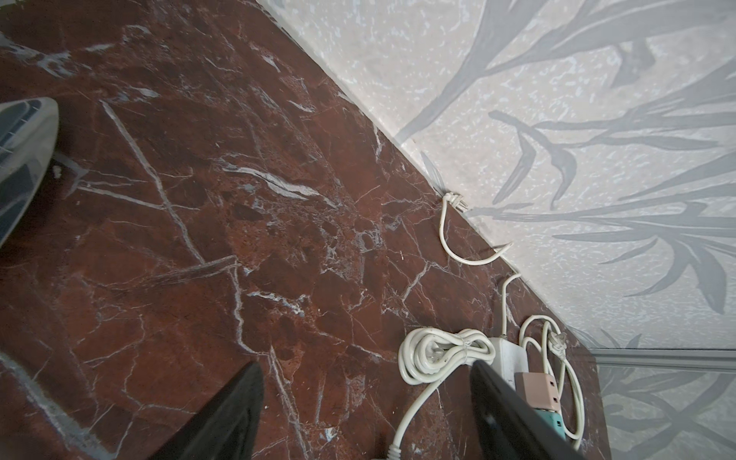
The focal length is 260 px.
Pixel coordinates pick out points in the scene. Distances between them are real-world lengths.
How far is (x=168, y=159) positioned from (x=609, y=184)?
57.4 centimetres

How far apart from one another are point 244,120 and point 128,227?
14.2 centimetres

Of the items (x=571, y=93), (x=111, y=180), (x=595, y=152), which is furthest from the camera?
(x=595, y=152)

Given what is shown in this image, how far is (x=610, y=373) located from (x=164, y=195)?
3.414 ft

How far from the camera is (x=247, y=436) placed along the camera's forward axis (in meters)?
0.083

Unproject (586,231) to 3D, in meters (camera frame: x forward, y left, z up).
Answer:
(0.474, -0.404, -0.004)

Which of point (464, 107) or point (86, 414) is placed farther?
point (464, 107)

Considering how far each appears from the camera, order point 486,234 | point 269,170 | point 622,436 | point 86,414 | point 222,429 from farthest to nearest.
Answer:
point 622,436
point 486,234
point 269,170
point 86,414
point 222,429

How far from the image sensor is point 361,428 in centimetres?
25.3

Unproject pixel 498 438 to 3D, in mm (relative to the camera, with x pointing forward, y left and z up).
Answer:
(77, -39, -59)

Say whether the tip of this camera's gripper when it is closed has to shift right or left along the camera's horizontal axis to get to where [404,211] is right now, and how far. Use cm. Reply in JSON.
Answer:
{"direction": "right", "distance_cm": 5.6}

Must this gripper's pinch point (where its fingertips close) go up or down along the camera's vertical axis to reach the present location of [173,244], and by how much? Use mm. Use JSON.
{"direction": "up", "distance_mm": 39}

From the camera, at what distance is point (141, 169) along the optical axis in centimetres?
20.6

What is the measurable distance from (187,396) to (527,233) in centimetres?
57.3

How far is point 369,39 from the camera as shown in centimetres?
36.1

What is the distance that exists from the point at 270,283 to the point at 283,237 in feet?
0.146

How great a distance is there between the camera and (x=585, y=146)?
0.373 m

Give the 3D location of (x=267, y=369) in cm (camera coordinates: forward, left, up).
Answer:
(21.8, 8.4, -11.1)

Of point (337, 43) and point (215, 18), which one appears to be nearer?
point (215, 18)

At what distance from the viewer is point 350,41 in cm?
37.0

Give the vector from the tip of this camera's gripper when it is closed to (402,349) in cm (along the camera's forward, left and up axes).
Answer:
(20.5, -4.2, -8.0)

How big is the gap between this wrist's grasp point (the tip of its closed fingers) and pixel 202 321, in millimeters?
167

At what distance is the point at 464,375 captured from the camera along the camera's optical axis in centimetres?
36.6

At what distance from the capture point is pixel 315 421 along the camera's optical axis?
229 mm

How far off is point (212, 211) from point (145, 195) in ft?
0.153

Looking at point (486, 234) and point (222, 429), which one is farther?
point (486, 234)

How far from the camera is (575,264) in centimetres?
53.8
